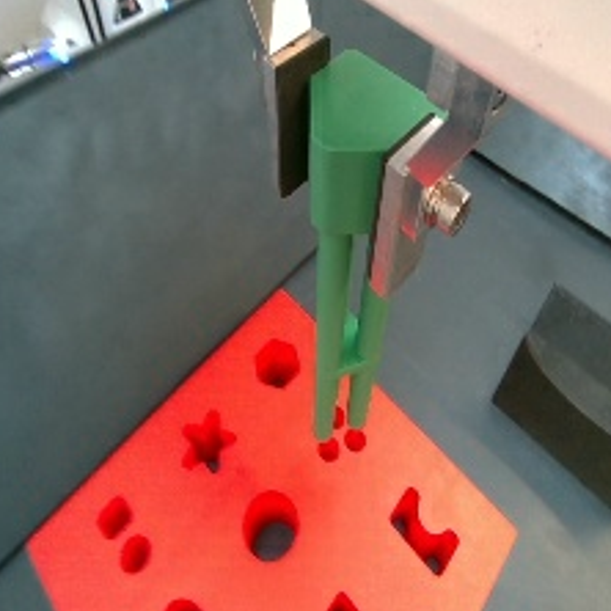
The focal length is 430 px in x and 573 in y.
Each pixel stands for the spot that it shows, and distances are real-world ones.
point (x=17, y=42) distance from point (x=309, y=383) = 79.0 cm
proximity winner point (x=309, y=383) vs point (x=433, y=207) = point (x=433, y=207)
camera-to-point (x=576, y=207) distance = 48.7 cm
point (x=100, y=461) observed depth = 35.6 cm
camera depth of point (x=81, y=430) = 34.8 cm
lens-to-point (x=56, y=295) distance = 33.7 cm
